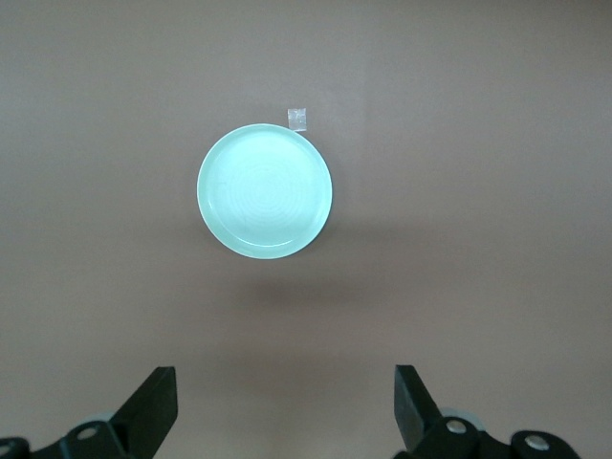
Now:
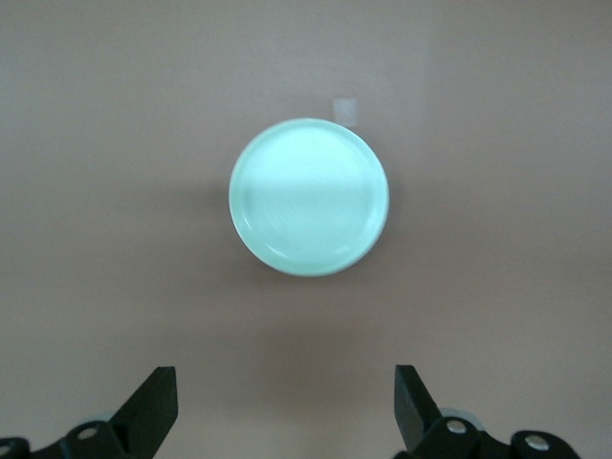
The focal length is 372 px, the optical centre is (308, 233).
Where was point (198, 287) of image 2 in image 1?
[169, 268]
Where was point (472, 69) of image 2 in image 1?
[404, 86]
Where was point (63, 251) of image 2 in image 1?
[55, 233]
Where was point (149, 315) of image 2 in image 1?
[126, 292]
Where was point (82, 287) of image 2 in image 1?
[69, 265]
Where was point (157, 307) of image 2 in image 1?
[133, 285]
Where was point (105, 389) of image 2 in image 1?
[84, 360]
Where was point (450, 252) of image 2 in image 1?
[391, 244]
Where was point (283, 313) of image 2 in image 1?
[243, 294]
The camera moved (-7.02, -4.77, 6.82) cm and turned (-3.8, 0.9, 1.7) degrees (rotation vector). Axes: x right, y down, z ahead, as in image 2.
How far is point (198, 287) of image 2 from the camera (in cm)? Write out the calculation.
In image 1: (169, 268)
Lens distortion: small
Without the rotation = (169, 268) rotated by (3.8, -0.9, -1.7) degrees = (164, 248)
Parallax in y = 248 - 287 = -39 px
Pixels from centre = 248 - 233 = 15 px
Depth = (focal length * move down - pixels from centre * move ahead) / parallax = (372 * (-4.77) - 15 * 6.82) / (-39) = (-1774.44 - 102.3) / (-39) = -1876.74 / (-39) = 48.1 cm
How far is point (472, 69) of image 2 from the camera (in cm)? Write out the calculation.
In image 1: (404, 86)
Lens distortion: small
Without the rotation = (404, 86) rotated by (3.8, -0.9, -1.7) degrees = (396, 55)
Parallax in x = 396 - 472 = -76 px
Pixels from centre = 396 - 308 = 88 px
Depth = (focal length * move right - pixels from centre * move ahead) / parallax = (372 * (-7.02) - 88 * 6.82) / (-76) = (-2611.44 - 600.16) / (-76) = -3211.6 / (-76) = 42.3 cm
